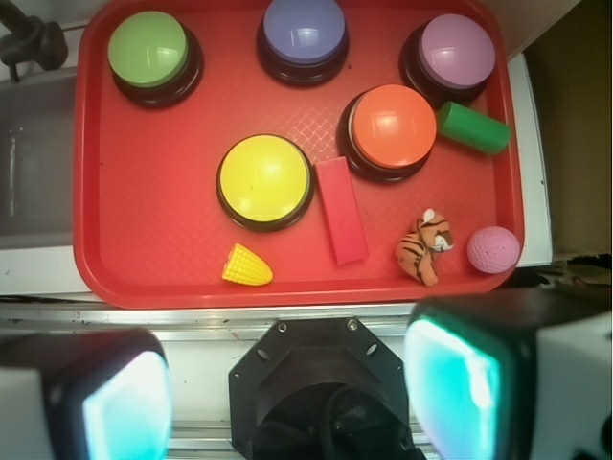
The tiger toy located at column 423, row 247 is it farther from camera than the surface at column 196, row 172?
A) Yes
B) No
B
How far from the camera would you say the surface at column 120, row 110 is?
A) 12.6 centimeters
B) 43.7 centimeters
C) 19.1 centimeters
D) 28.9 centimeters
D
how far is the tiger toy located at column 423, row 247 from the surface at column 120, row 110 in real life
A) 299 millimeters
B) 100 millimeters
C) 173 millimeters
A
